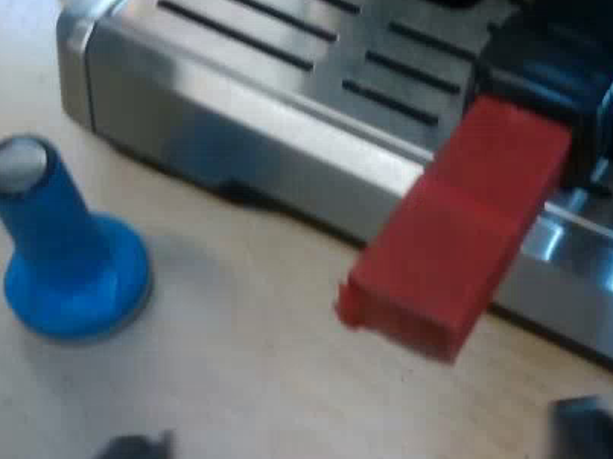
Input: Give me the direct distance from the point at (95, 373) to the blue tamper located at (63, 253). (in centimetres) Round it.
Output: 5 centimeters
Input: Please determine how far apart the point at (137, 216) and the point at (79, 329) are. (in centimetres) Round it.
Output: 6 centimeters
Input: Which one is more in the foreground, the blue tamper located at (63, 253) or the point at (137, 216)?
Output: The blue tamper located at (63, 253)
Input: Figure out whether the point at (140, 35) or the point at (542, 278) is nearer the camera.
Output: The point at (542, 278)
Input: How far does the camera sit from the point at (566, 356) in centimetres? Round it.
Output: 32 centimeters
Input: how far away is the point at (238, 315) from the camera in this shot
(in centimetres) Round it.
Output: 34 centimeters
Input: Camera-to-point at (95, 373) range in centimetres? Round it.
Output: 33 centimeters
